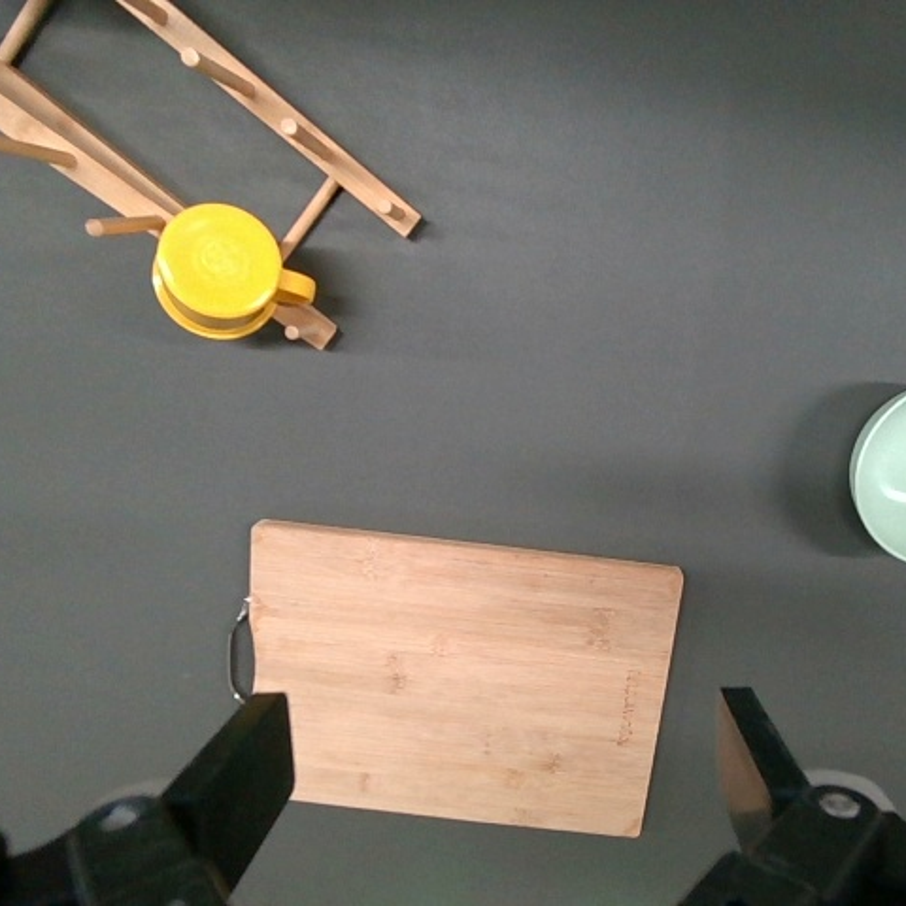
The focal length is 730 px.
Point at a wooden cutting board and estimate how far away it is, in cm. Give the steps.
Pixel: (465, 680)
Endpoints: (255, 657), (662, 703)
Size in the image = √((662 - 255)² + (703 - 657)²) = 410 px
Actual size ≈ 32.6 cm
Depth = focal length · actual size / size in the image = 730 · 32.6 / 410 = 58.0 cm
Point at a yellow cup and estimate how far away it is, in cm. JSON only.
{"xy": [221, 278], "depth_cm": 42.5}
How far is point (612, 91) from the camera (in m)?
0.497
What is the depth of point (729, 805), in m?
0.144
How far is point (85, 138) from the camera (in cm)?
48.8
